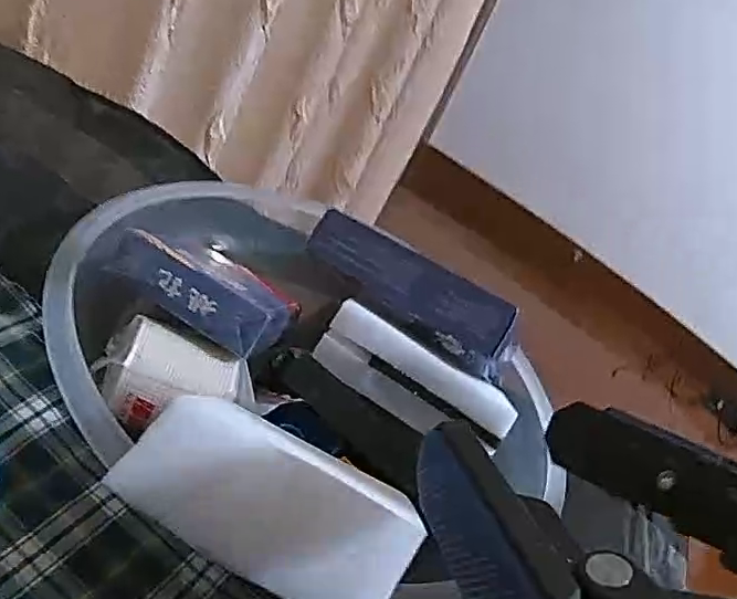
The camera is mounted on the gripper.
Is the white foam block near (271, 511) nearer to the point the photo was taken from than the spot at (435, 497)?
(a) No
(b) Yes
(a) No

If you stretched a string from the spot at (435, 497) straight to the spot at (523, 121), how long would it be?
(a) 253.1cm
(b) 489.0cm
(a) 253.1cm

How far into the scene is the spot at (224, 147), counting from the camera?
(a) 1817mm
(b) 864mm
(b) 864mm

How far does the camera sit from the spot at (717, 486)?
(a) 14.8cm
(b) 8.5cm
(a) 14.8cm

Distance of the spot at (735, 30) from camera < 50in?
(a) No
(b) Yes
(a) No

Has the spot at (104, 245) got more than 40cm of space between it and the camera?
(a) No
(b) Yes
(a) No

